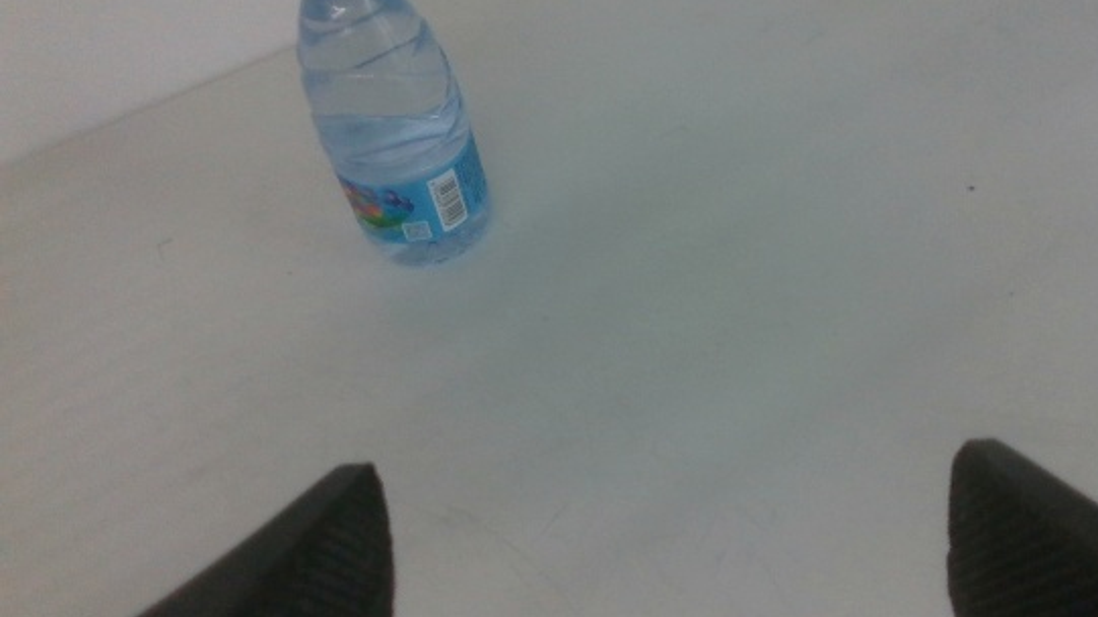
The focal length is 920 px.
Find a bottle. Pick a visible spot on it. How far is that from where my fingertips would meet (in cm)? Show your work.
Where the fingertips would meet: pixel (679, 522), depth: about 11.9 cm
Bottle: pixel (390, 102), depth: about 38.8 cm
Ahead = object depth - fingertip depth = 38.8 - 11.9 = 26.9 cm
Right of the fingertips: about -11.3 cm
Down from the fingertips: about -10.7 cm
Distance = sqrt(ahead^2 + right^2 + down^2) = sqrt(26.9^2 + (-11.3)^2 + (-10.7)^2) = 31.1 cm
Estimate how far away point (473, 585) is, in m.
0.354
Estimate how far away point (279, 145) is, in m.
0.548
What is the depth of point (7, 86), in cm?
51.0
